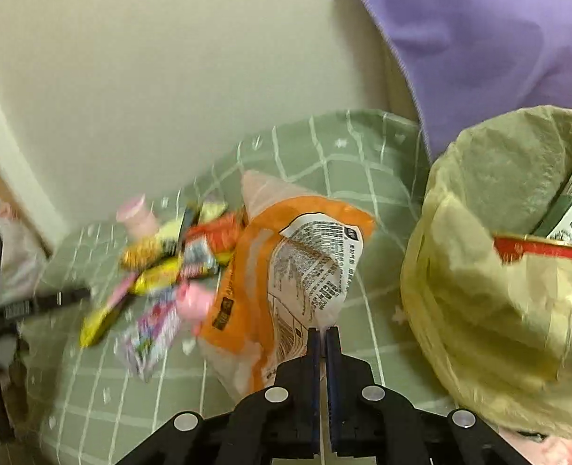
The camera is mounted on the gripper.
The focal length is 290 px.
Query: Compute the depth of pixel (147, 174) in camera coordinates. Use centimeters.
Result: About 41.7 centimeters
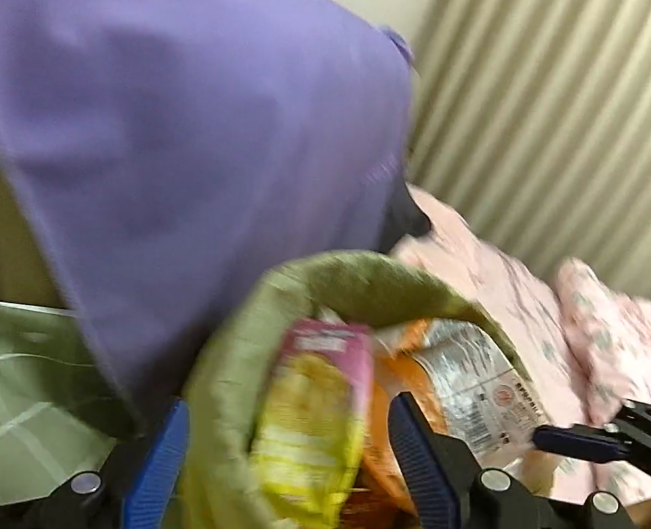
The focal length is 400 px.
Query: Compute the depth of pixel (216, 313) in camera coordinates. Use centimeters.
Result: About 27.6 centimeters
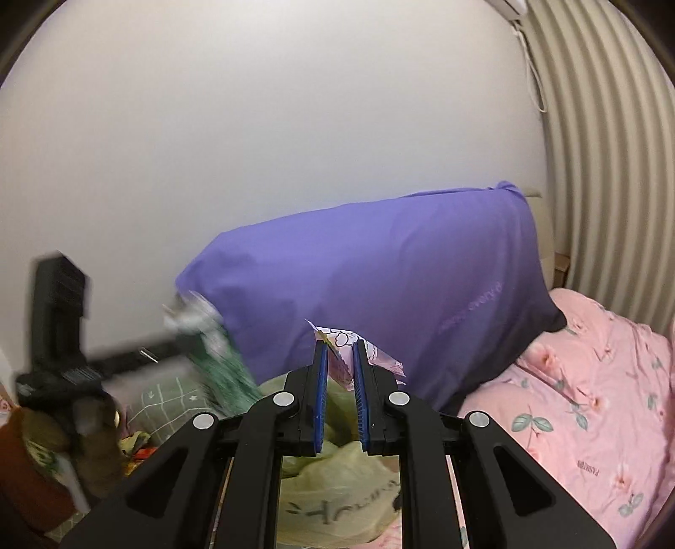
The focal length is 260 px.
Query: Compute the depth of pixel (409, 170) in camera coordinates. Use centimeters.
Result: About 59.5 centimeters
